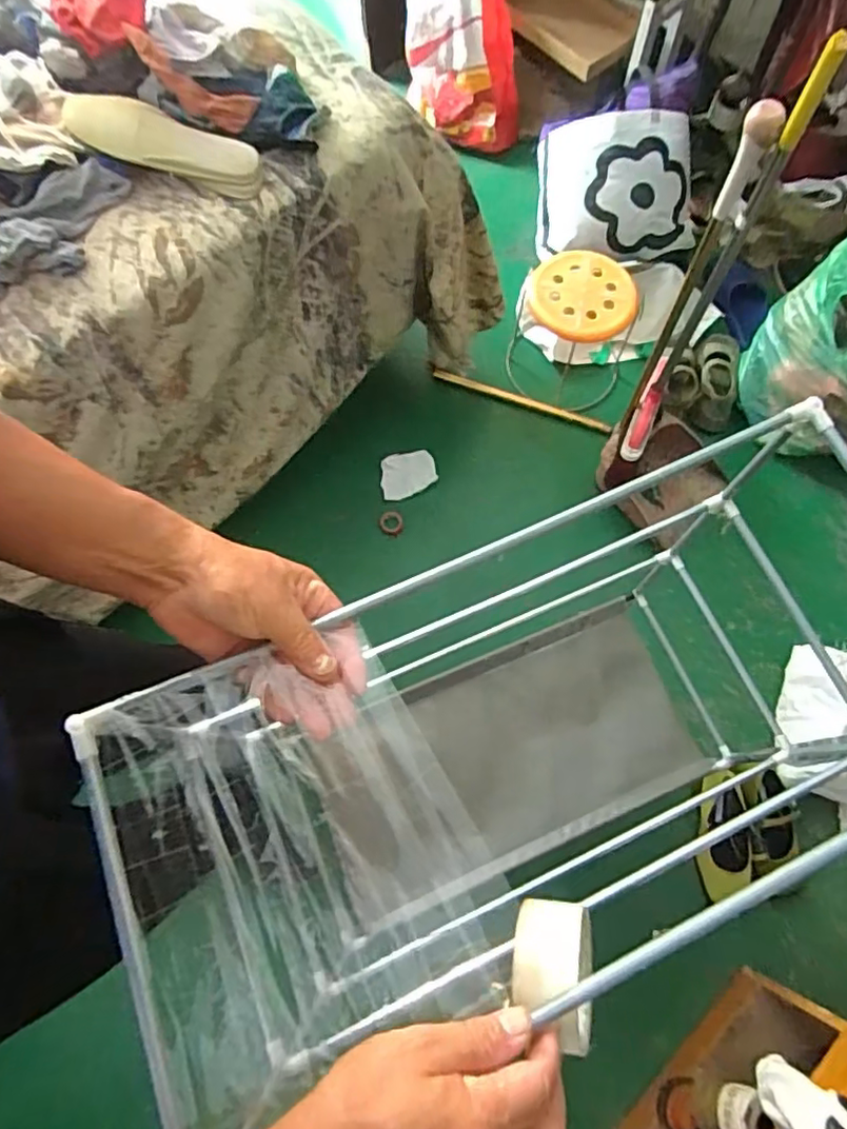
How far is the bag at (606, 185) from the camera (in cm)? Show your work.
Opposite edges: (538, 185), (690, 185)
Real size ~ 34.8 cm
Apparent size = 690 - 538 = 152 px
Focal length ~ 640 px
Depth = focal length * real size / apparent size = 640 * 34.8 / 152 = 146.5 cm
